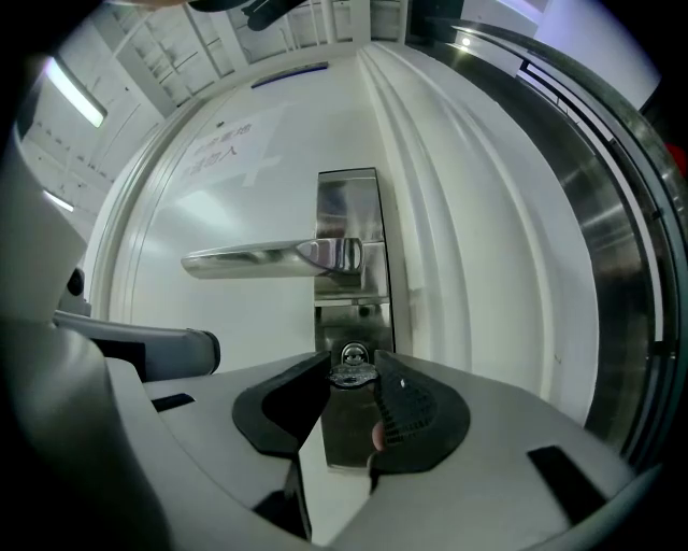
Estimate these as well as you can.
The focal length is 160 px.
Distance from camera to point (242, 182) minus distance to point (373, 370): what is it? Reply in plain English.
Around 4 in deeper.
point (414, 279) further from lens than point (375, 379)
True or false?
true
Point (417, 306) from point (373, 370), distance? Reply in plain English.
Straight line: 2 in.
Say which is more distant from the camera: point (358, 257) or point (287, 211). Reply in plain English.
Point (287, 211) is the farther one.
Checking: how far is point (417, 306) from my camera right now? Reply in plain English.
5 in from the camera.
